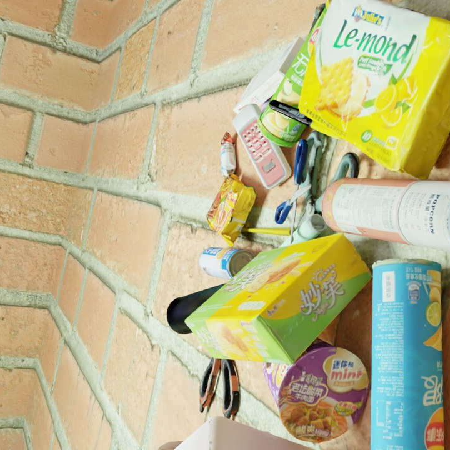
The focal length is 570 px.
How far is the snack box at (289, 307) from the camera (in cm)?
72.1
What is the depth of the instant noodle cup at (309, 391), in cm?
67.5
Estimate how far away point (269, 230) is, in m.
0.907
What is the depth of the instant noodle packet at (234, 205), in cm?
99.6
